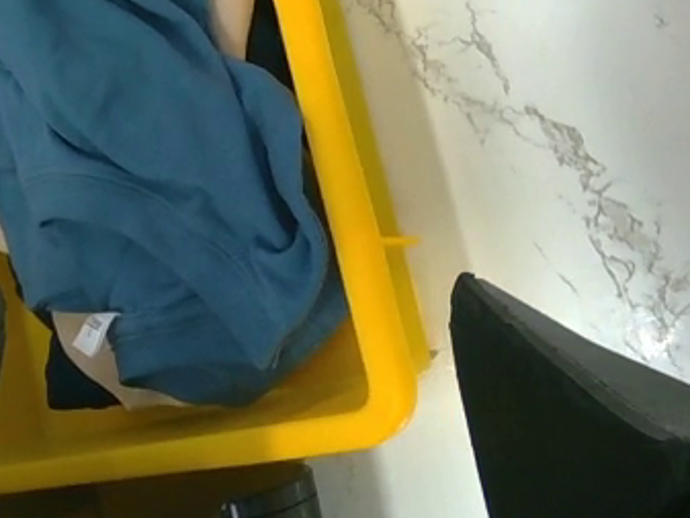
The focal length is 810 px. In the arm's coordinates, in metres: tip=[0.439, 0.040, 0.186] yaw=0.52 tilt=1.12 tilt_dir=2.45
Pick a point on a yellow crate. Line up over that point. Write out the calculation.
Yellow crate: pixel (375, 402)
Spot straight below the gripper: (511, 297)
Error right in the picture ≈ -0.024 m
Error up in the picture ≈ -0.031 m
Picture right, in the arm's axes = (cos(yaw), sin(yaw)) = (cos(0.52), sin(0.52)) = (0.868, 0.497)
Picture up, in the arm's axes = (-sin(yaw), cos(yaw)) = (-0.497, 0.868)
Move = error right × picture right + error up × picture up = -0.024 × (0.868, 0.497) + (-0.031) × (-0.497, 0.868) = (-0.005, -0.039) m
Goal = tip + move = (0.439, 0.040) + (-0.005, -0.039) = (0.434, 0.001) m
Distance to move = √((-0.005)² + (-0.039)²) = 0.039 m
Already lined up (within 0.02 m)? 0.039 ≥ 0.02, so no
